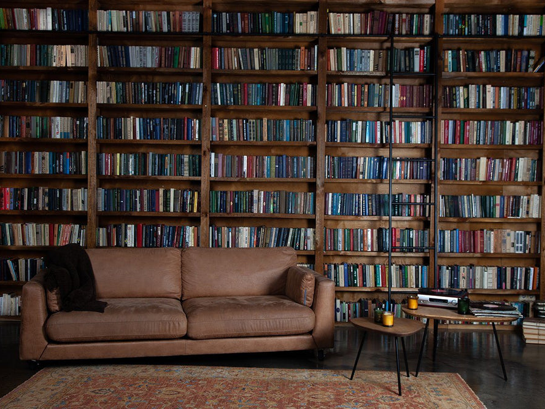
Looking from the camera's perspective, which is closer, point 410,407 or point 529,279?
point 410,407

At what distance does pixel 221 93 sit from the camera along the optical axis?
5279 mm

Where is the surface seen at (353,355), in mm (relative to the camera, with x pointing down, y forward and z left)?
(1153, 4136, -622)

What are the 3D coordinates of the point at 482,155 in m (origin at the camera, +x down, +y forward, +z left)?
(-0.51, 5.55, -2.15)

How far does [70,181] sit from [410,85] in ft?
11.8

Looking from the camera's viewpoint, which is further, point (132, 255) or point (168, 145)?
point (168, 145)

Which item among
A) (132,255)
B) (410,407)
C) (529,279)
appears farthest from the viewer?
(529,279)

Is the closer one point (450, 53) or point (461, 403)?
point (461, 403)

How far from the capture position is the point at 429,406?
3087 millimetres

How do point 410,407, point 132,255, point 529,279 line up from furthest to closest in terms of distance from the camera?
point 529,279 → point 132,255 → point 410,407

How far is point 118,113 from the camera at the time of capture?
5522 mm

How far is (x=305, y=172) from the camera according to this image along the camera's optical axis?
5307 mm

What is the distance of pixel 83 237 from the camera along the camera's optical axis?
5.25 meters

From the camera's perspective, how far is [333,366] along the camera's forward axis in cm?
382

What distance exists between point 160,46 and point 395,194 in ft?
8.97

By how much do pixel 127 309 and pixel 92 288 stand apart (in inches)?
14.8

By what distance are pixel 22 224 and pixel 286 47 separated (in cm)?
316

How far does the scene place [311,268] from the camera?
17.7ft

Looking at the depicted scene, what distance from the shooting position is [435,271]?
17.0 feet

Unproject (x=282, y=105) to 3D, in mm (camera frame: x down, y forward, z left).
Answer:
(-971, 5294, -99)

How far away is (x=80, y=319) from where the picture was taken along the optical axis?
368 cm

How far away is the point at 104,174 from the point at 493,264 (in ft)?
13.1

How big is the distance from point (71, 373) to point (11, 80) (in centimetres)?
314
